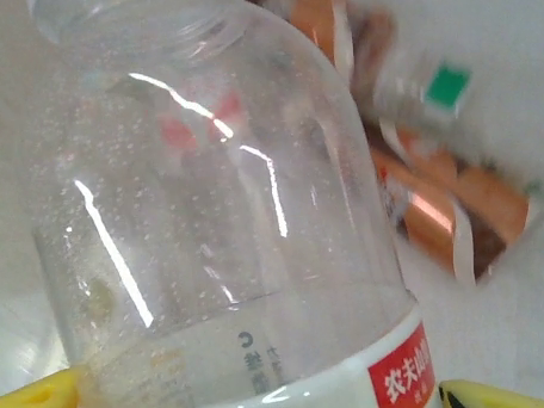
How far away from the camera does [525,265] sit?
291mm

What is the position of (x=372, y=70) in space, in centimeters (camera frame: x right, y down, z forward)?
(6.2, -8.2, 29.2)

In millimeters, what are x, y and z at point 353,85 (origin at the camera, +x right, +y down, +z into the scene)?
(50, -72, 289)

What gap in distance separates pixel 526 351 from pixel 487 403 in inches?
9.52

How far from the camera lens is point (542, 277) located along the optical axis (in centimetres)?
28.8

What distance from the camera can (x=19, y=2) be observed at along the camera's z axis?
41.3 centimetres

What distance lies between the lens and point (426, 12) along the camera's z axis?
1.120 ft

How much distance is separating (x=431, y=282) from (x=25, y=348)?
0.962 feet

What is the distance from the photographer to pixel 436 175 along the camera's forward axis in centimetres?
25.6

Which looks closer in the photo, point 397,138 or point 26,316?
point 397,138

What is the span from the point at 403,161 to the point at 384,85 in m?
0.058

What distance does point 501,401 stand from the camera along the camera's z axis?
77mm

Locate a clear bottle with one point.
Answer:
[226,236]

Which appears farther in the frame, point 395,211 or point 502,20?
point 502,20

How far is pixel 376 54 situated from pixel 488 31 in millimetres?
99

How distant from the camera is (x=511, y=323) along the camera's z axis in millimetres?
285

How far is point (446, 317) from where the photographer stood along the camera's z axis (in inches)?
11.50
